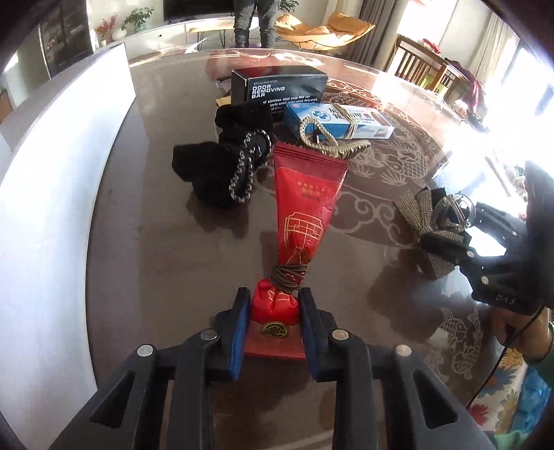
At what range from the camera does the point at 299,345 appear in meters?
0.095

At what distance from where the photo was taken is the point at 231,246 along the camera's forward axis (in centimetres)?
13.4

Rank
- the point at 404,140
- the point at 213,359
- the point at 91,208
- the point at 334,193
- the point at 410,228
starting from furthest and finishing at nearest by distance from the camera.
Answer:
1. the point at 404,140
2. the point at 410,228
3. the point at 91,208
4. the point at 334,193
5. the point at 213,359

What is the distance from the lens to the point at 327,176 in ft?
0.347

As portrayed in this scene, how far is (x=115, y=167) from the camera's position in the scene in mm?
152

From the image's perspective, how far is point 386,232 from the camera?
0.519 feet

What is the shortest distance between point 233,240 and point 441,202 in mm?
176

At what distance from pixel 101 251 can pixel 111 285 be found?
2.9 cm

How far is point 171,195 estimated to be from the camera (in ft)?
0.478

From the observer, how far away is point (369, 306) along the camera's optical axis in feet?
0.417

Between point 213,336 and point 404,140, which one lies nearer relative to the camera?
point 213,336

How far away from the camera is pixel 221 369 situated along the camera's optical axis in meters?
0.058

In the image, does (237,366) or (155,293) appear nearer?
(237,366)

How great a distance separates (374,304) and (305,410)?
0.084 metres

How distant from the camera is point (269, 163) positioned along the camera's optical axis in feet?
0.567

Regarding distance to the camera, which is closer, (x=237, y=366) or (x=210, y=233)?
(x=237, y=366)

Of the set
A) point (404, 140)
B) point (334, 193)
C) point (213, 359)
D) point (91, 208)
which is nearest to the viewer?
point (213, 359)

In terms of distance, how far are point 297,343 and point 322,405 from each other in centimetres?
5.2

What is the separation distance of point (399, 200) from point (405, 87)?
487mm

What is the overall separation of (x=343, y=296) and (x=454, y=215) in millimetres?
125

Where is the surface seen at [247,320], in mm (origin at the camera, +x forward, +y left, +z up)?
(97, 14, -47)

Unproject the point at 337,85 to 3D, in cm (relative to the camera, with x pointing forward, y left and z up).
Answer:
(29.6, -10.3, 24.0)

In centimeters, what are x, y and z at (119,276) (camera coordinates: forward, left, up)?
(11.1, 10.5, -3.2)
